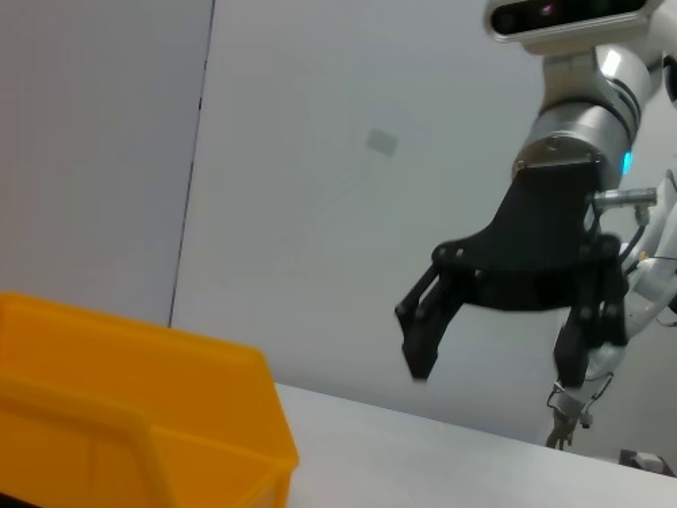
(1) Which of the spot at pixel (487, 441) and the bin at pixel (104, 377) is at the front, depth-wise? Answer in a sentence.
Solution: Of the spot at pixel (487, 441) and the bin at pixel (104, 377), the lower depth value goes to the bin at pixel (104, 377).
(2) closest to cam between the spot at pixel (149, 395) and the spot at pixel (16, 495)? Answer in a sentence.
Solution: The nearer to the camera, of the spot at pixel (149, 395) and the spot at pixel (16, 495), is the spot at pixel (16, 495).
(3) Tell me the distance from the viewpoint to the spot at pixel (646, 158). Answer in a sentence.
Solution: The spot at pixel (646, 158) sits 241.7 centimeters from the camera.
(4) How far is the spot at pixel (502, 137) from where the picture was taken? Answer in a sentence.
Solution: The camera is separated from the spot at pixel (502, 137) by 81.4 centimeters.
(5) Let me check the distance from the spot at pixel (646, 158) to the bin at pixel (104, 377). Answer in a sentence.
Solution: Going straight from the spot at pixel (646, 158) to the bin at pixel (104, 377) covers 219.5 centimeters.
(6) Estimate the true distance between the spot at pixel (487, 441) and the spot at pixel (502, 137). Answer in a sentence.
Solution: Measured in 3D, the distance from the spot at pixel (487, 441) to the spot at pixel (502, 137) is 29.6 centimeters.
